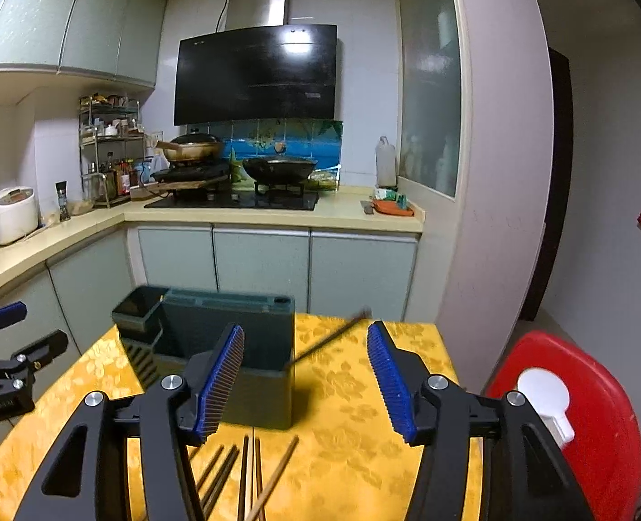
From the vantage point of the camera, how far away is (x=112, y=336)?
429 mm

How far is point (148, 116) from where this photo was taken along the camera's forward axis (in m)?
1.297

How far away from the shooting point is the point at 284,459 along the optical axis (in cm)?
26.7

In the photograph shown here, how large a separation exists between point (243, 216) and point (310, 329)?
1.887ft

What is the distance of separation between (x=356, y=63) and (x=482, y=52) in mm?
902

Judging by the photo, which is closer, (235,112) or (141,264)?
(141,264)

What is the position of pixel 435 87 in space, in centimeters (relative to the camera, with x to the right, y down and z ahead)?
(40.0, -58.7, 76.2)

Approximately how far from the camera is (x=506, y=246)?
66.2 centimetres

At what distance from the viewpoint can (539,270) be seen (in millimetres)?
1484

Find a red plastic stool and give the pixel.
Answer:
(603, 416)

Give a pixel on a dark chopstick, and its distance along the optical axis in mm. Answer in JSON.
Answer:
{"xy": [331, 337], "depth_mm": 229}

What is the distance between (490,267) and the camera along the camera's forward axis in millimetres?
687

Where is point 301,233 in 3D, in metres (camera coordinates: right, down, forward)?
(-0.066, -0.093, 0.965)

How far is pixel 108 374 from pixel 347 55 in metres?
1.599

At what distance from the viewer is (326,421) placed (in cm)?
33.0

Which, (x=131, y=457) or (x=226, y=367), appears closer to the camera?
(x=226, y=367)

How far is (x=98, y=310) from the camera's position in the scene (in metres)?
0.835

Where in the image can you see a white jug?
(544, 398)

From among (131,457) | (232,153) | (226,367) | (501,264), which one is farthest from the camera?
(232,153)

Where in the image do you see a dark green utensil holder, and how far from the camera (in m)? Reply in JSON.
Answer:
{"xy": [257, 348], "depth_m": 0.304}

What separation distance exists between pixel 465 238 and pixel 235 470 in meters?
0.700
